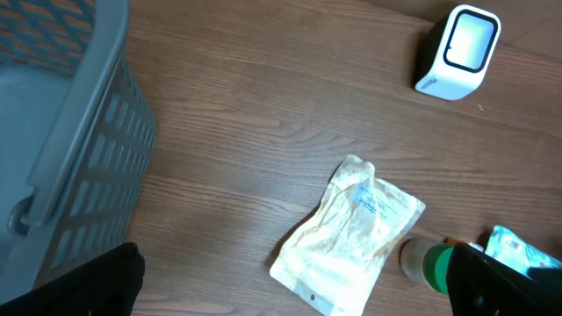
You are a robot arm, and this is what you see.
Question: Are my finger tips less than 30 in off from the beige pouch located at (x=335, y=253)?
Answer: Yes

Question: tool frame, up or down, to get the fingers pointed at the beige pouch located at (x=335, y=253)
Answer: Down

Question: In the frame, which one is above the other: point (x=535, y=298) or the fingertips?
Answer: The fingertips

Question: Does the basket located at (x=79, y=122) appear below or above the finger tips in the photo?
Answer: Above

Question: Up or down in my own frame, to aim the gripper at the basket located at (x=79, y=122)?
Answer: Up

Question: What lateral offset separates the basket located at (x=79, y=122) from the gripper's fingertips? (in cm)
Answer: Left 11.2 cm

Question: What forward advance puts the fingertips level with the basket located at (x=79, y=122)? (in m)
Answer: Approximately 0.079 m

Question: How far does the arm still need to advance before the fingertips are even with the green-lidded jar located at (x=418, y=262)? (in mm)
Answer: Approximately 225 mm

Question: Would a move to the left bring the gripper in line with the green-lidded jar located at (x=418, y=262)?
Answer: No

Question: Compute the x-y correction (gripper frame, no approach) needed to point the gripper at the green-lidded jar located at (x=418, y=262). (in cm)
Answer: Right 19.3 cm, down 23.5 cm

